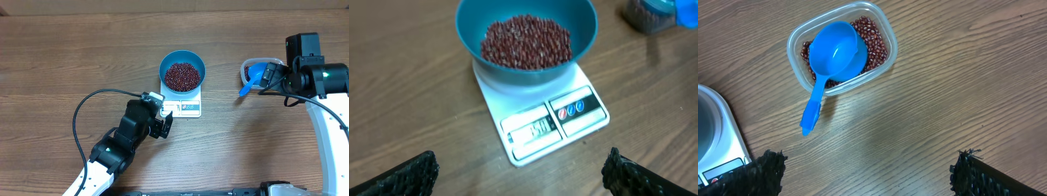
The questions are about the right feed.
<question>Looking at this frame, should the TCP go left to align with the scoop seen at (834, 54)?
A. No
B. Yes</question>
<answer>B</answer>
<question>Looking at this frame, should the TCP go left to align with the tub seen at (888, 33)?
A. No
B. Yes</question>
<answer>A</answer>
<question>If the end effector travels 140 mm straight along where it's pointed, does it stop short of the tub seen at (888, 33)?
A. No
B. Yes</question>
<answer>B</answer>
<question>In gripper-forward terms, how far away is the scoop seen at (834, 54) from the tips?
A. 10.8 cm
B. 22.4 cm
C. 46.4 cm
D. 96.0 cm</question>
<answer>B</answer>
